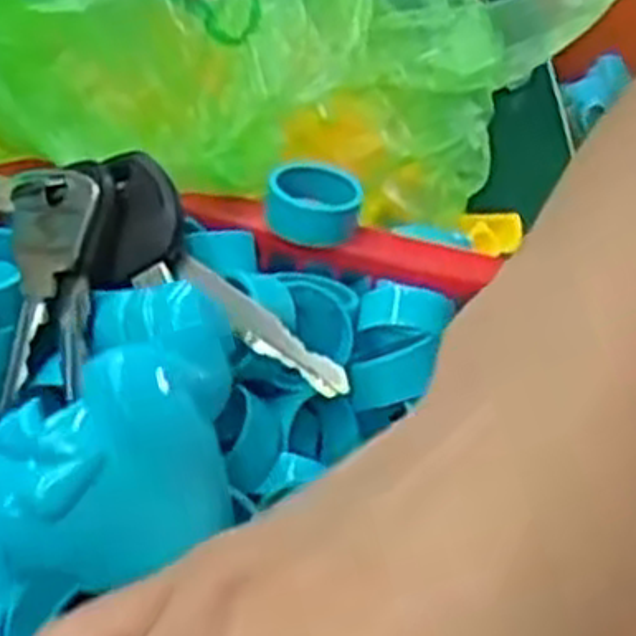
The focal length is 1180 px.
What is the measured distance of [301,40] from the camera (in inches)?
12.76

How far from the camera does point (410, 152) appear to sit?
1.198 ft

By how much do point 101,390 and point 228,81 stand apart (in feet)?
0.403

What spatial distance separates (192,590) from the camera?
0.196 meters

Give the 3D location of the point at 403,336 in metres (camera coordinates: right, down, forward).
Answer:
(0.020, 0.004, 0.284)

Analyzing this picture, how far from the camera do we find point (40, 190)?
0.264 m

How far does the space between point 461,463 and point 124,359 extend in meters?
0.065

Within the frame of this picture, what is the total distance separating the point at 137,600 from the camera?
201 mm

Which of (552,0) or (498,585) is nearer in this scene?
(498,585)

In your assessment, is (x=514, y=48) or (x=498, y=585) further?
(x=514, y=48)

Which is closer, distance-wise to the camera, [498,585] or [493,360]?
[498,585]

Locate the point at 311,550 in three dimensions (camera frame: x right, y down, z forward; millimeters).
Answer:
(-1, 37, 192)

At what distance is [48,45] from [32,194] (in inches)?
2.06

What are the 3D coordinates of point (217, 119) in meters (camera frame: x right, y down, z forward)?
(-0.026, -0.052, 0.304)

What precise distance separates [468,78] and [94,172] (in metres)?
0.176

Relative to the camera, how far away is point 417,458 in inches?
8.04

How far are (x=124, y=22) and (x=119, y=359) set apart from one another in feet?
0.377

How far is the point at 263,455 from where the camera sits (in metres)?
0.267

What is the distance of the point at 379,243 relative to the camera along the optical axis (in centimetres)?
30.8

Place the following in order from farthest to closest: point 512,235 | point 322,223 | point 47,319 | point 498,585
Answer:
1. point 512,235
2. point 322,223
3. point 47,319
4. point 498,585

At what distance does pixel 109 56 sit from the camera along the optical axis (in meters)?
0.299

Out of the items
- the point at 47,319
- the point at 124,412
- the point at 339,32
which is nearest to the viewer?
the point at 124,412

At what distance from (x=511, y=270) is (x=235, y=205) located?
0.084 meters
